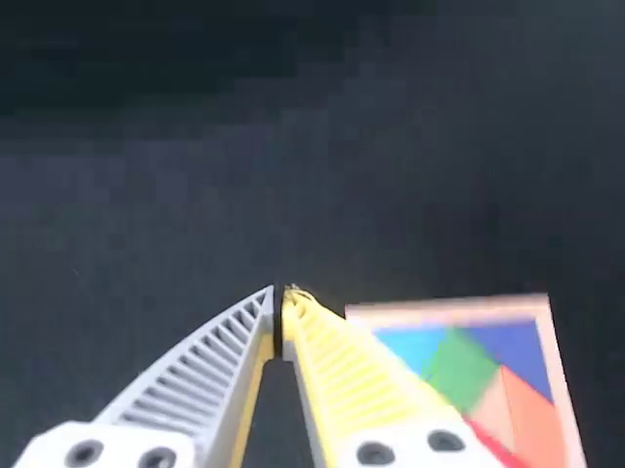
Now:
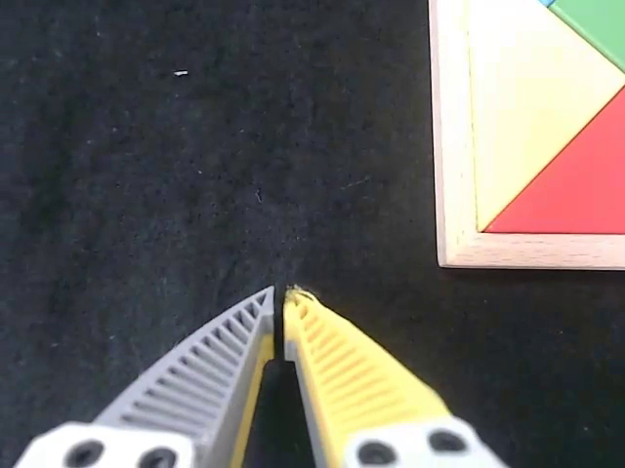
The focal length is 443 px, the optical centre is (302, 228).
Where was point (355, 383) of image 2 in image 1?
moved
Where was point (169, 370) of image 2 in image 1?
on the gripper
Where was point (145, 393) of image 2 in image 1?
on the gripper
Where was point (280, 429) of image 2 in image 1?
out of view
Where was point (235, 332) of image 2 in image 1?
on the gripper
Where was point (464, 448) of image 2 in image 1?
on the gripper
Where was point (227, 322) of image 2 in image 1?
on the gripper
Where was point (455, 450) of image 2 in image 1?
on the gripper
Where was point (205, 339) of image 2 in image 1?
on the gripper
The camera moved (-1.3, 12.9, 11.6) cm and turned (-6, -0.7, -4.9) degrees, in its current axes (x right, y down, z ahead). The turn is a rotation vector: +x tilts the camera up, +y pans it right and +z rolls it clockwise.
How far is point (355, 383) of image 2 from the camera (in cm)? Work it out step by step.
Same point in image 1: it moved, so can't triangulate
Depth by eye ~ 9.1 cm
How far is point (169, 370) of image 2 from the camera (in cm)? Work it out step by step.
Same point in image 1: it moves with the camera, so can't triangulate
Depth by eye ~ 9.4 cm
